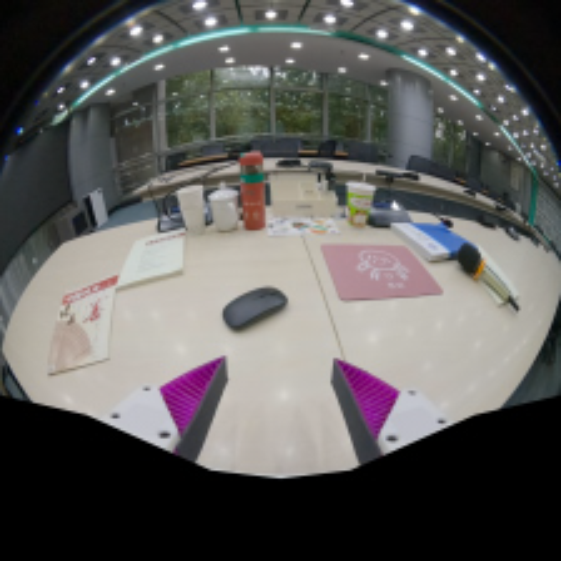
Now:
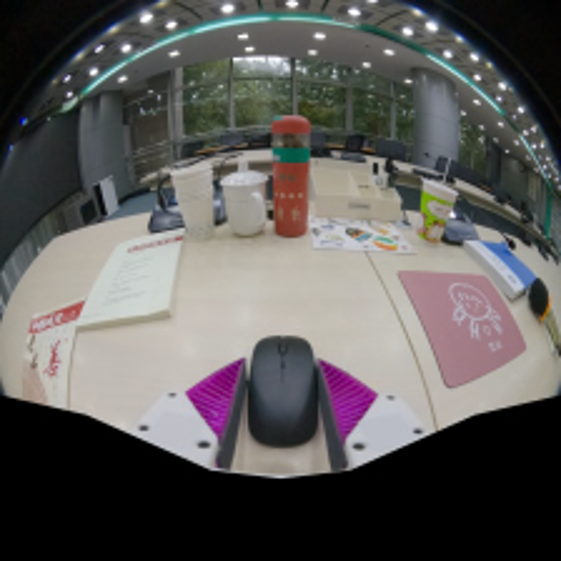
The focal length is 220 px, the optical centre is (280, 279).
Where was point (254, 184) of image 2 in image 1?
[229, 197]
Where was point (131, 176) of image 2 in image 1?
[118, 188]
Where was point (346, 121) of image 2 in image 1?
[323, 126]
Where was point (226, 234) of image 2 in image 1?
[213, 230]
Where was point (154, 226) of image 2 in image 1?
[161, 228]
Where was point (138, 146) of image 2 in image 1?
[124, 158]
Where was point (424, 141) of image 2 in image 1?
[397, 141]
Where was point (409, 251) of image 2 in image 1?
[335, 233]
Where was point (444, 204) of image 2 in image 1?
[362, 197]
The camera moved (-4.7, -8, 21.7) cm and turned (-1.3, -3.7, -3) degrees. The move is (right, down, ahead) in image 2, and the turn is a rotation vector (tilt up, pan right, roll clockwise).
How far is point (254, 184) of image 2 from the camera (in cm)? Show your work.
Match in image 1: (229, 197)
Lens distortion: too large to triangulate
Depth by eye: about 33.8 cm
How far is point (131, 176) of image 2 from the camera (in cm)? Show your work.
Match in image 1: (118, 188)
Lens distortion: too large to triangulate
Depth by eye: about 394.4 cm
